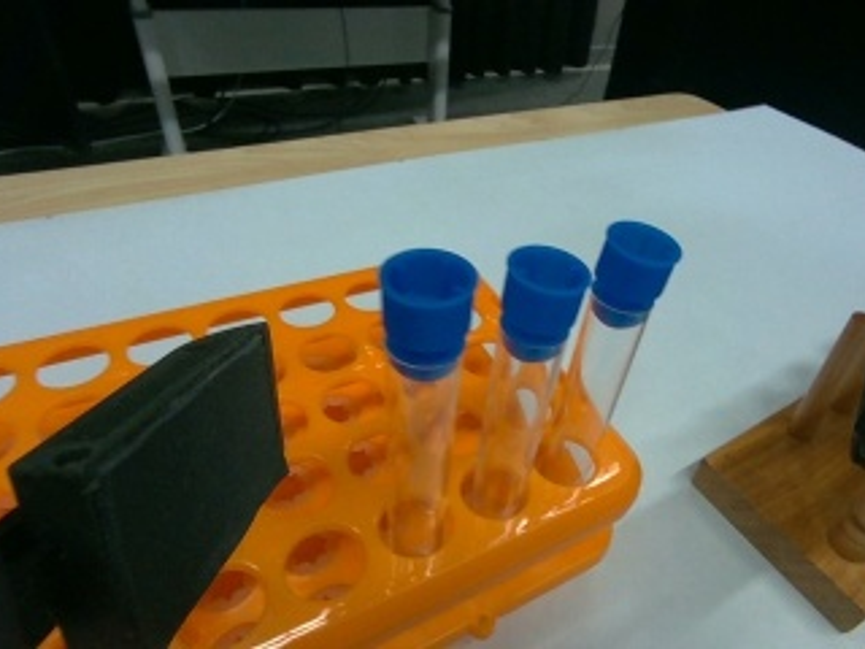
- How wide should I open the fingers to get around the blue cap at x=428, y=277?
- The blue cap at x=428, y=277: about 1.3 cm.
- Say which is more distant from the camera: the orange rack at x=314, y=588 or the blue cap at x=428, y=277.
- The orange rack lies farther out.
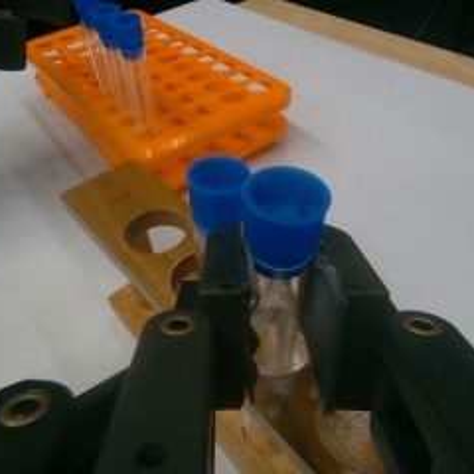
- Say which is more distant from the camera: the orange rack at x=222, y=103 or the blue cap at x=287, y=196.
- The orange rack lies farther out.
